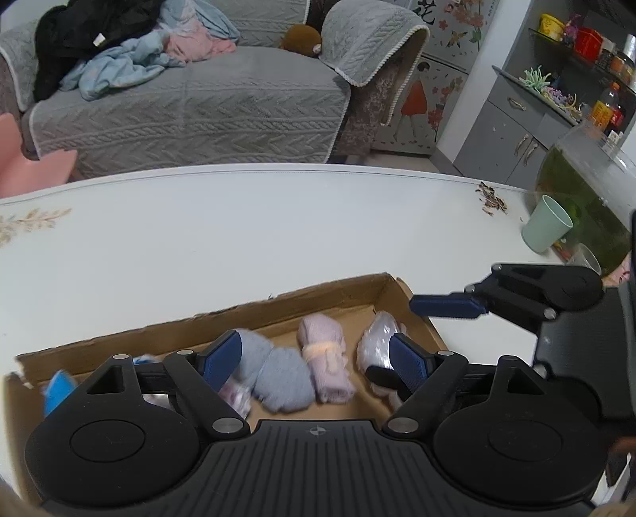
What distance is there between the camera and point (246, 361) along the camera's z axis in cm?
17.2

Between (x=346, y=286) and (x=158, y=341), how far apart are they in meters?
0.139

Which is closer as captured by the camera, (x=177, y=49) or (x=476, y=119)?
(x=177, y=49)

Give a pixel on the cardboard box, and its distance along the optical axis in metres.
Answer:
[338, 296], 0.226 metres

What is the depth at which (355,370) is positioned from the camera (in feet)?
0.709

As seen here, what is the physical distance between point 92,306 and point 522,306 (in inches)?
12.29

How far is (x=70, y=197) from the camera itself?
0.257m

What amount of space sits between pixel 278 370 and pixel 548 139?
1.229m

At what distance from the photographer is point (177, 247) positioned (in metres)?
0.255

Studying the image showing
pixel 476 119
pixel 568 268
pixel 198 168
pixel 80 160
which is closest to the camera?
pixel 568 268

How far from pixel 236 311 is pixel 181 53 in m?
1.022

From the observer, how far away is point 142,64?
0.641 metres

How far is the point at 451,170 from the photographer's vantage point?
1316 millimetres

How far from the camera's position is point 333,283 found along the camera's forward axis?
0.213 m

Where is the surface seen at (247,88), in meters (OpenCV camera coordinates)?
(-0.209, -0.546, 0.754)

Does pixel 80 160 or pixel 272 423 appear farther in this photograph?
pixel 80 160

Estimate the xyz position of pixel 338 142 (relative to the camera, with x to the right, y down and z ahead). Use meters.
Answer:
(0.077, -0.466, 1.013)

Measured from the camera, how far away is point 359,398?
203mm
